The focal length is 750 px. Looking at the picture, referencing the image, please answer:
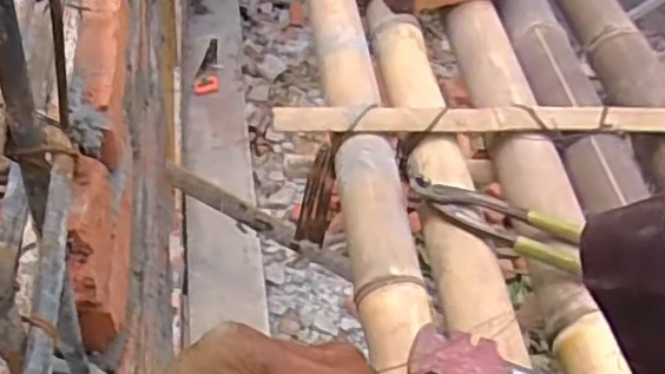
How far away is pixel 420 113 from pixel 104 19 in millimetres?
400

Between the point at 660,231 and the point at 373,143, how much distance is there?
57.3cm

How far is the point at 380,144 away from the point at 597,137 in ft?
0.74

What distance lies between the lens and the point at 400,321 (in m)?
0.62

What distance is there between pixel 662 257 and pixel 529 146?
0.61m

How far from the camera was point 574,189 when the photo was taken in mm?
793

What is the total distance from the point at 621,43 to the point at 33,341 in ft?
2.96

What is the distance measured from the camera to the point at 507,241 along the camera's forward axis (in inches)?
27.55

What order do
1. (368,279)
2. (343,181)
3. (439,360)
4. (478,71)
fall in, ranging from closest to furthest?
1. (439,360)
2. (368,279)
3. (343,181)
4. (478,71)

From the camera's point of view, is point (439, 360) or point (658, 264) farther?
point (439, 360)

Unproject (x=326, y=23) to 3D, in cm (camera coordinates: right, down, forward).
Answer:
(-1.0, -19.8, 92.5)

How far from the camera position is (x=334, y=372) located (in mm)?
256

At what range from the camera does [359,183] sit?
733mm

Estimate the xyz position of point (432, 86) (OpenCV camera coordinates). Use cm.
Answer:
(10.9, -11.2, 87.0)

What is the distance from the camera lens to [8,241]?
27.8 cm

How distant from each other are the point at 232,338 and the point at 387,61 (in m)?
0.71

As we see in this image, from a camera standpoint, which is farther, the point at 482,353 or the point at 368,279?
the point at 368,279

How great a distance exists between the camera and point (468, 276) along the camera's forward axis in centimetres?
68.4

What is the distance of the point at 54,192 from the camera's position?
22.7 centimetres

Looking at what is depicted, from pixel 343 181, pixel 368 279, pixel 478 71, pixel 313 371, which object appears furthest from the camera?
pixel 478 71

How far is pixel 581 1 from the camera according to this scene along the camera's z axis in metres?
1.04

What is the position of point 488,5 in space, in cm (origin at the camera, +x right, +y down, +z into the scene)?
(18.9, -22.3, 97.0)
